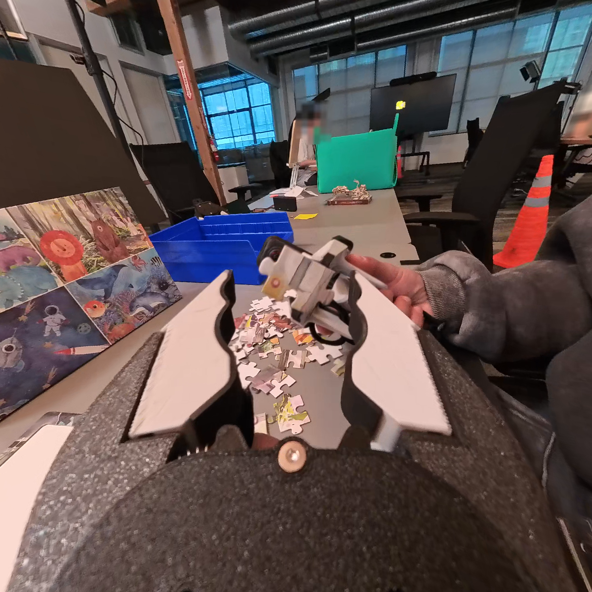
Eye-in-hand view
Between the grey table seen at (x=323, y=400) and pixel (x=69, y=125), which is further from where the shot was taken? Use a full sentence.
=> Between pixel (x=69, y=125) and the grey table seen at (x=323, y=400), the greater distance from the camera belongs to pixel (x=69, y=125).
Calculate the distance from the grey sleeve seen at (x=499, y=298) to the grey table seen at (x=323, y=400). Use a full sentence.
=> The grey sleeve seen at (x=499, y=298) and the grey table seen at (x=323, y=400) are 8.8 inches apart.
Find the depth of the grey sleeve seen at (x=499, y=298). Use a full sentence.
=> The distance between the lens and the grey sleeve seen at (x=499, y=298) is 10.7 inches.
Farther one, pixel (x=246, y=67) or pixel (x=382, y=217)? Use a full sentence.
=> Of pixel (x=246, y=67) and pixel (x=382, y=217), the more distant from the viewpoint is pixel (x=246, y=67).
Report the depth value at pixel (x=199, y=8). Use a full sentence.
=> The scene depth at pixel (x=199, y=8) is 161.0 inches.
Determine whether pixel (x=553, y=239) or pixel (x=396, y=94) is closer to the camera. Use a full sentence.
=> Comparing pixel (x=553, y=239) with pixel (x=396, y=94), the nearer to the camera is pixel (x=553, y=239).
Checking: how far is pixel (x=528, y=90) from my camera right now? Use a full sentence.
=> The distance from the camera to pixel (x=528, y=90) is 193.9 inches.
